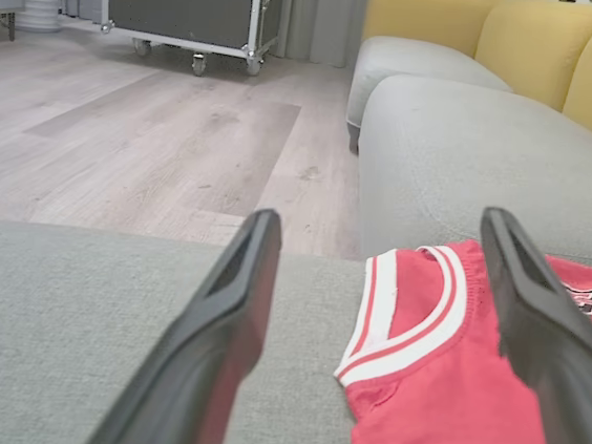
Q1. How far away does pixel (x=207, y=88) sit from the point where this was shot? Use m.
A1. approx. 2.36 m

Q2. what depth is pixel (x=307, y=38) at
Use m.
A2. approx. 3.47 m

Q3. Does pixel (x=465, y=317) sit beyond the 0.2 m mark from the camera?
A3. yes

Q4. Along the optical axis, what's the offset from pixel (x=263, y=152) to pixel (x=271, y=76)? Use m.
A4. approx. 1.10 m

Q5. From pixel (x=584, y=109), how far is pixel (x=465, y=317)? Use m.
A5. approx. 1.36 m

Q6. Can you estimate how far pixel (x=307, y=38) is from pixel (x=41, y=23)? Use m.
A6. approx. 1.55 m

